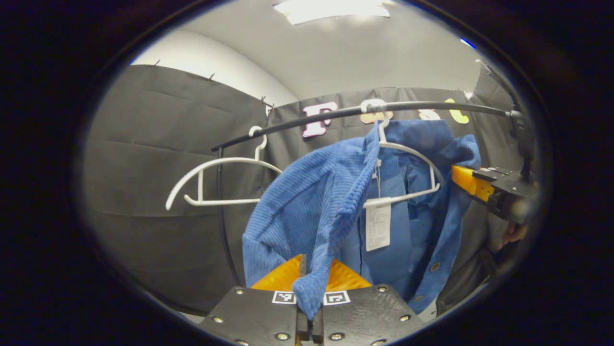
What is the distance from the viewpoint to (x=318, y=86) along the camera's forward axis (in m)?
2.42

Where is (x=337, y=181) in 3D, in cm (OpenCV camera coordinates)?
(3.1, 0.9, 15.4)

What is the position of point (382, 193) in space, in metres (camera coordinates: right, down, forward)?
(0.117, 0.036, 0.216)

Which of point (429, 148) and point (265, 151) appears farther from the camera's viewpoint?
point (265, 151)

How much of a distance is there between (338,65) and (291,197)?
8.544 feet

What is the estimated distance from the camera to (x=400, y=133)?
0.22 meters

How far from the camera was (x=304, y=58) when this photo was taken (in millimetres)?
1715

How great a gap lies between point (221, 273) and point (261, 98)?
173.1 centimetres

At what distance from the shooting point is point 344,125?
984 mm

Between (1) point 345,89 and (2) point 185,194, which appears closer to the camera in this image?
(2) point 185,194

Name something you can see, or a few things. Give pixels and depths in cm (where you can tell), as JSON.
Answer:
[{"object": "black rail", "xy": [431, 105]}, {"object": "white hanger", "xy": [412, 154]}, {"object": "paper tag", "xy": [378, 225], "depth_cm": 19.7}, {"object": "empty hanger", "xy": [216, 185]}, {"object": "blue corduroy jacket", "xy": [307, 206], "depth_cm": 16.8}]

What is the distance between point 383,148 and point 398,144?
27 mm

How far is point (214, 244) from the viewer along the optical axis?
2.272 feet

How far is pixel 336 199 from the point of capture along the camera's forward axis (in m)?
0.14

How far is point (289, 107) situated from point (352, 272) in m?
1.41

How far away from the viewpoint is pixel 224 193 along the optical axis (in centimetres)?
85.4

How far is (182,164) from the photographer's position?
25.38 inches

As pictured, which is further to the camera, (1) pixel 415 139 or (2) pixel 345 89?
(2) pixel 345 89
